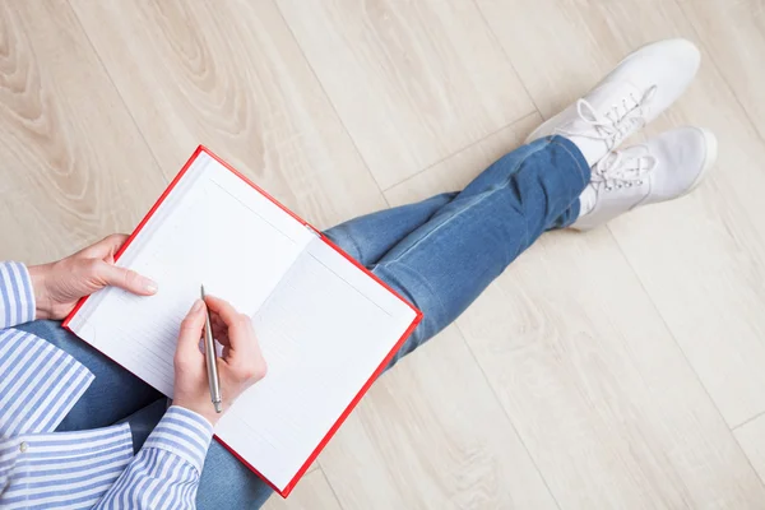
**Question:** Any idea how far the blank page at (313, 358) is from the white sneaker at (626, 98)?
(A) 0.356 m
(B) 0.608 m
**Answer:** (B) 0.608 m

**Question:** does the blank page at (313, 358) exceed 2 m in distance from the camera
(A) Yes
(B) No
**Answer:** (B) No

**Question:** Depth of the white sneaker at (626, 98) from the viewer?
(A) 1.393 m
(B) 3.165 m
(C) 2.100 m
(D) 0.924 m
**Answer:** (A) 1.393 m

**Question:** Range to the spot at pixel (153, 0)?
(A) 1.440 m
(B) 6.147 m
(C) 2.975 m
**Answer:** (A) 1.440 m

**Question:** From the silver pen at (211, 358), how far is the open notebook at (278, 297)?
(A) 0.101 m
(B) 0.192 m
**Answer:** (A) 0.101 m

